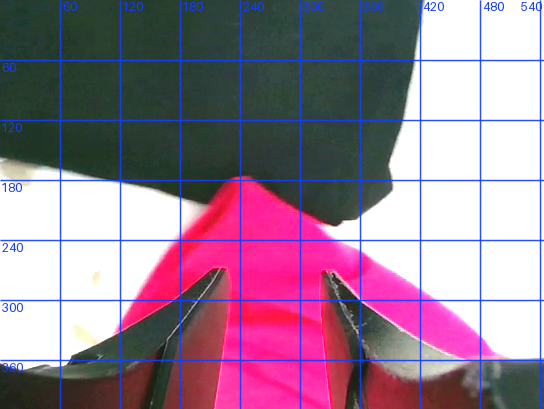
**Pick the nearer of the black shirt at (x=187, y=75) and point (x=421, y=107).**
black shirt at (x=187, y=75)

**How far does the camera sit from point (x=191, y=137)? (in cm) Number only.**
19.3

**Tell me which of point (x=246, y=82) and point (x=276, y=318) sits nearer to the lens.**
point (x=246, y=82)

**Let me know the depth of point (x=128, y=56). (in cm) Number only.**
18.2

